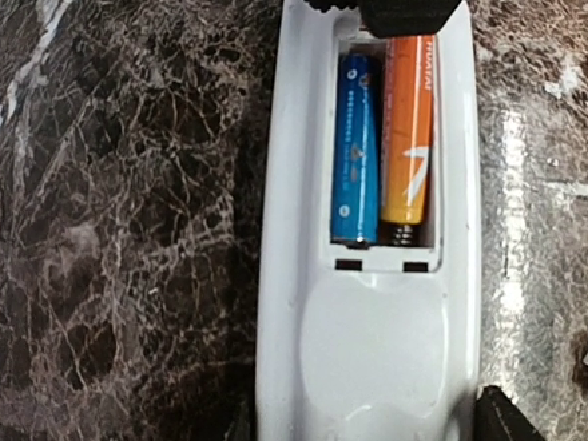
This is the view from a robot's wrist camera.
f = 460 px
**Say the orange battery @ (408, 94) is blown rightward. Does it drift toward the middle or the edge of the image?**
the edge

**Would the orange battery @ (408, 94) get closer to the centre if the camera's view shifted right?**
yes

